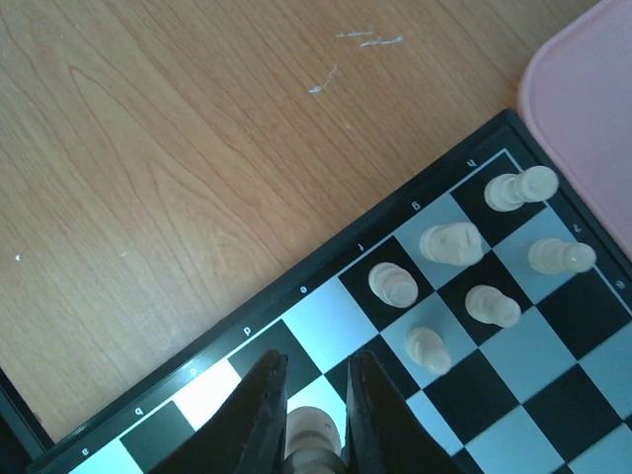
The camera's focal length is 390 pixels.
In camera coordinates, the surface at (x=470, y=154) has a depth of 0.176 meters.
The z-distance from the camera to the surface at (x=380, y=39) is 0.195 meters.
The surface at (x=53, y=252) lies at roughly 0.198 meters from the camera.
The vector from the surface at (x=53, y=252) to the surface at (x=34, y=333) has a length of 0.043 meters.
The surface at (x=34, y=333) has a depth from the camera of 0.197 meters.
The estimated distance from the surface at (x=380, y=39) to the surface at (x=423, y=132) is 0.053 meters.
The direct distance between the surface at (x=470, y=154) and the surface at (x=31, y=392) works out to 0.247 meters.
Seen from the camera, the surface at (x=31, y=392) lies at a depth of 0.196 meters.
